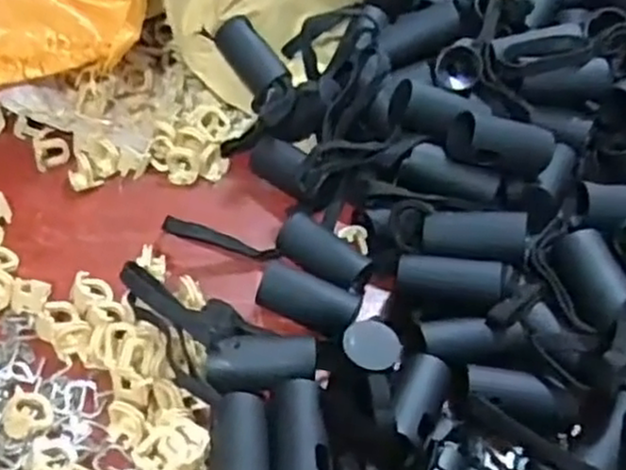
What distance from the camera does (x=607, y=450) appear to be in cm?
39.3

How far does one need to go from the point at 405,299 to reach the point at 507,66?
178mm

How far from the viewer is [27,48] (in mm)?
532

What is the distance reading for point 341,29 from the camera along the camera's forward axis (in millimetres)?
582

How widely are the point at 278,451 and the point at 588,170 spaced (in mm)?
322

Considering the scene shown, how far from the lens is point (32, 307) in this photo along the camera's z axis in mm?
420

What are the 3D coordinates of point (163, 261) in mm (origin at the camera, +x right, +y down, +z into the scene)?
(-98, 18, 468)

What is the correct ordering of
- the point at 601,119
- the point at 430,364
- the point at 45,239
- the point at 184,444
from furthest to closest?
1. the point at 601,119
2. the point at 45,239
3. the point at 430,364
4. the point at 184,444

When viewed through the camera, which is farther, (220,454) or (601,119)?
(601,119)

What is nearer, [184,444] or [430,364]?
[184,444]

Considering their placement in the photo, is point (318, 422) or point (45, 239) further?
point (45, 239)

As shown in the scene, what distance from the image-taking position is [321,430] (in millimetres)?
378

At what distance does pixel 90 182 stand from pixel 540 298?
308 millimetres

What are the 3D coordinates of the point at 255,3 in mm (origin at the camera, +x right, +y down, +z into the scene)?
(-44, -174, 547)

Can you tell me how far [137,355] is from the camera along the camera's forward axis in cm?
40.2

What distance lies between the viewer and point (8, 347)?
40.7cm

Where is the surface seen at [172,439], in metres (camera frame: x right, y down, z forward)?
(-0.071, 0.103, 0.359)

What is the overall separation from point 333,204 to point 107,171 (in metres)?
0.16

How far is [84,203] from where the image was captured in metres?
0.50

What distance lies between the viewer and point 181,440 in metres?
0.36

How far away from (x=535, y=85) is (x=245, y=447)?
31.0 centimetres

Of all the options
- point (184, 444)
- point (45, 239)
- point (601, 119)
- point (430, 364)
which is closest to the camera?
point (184, 444)

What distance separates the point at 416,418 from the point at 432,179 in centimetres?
16.8
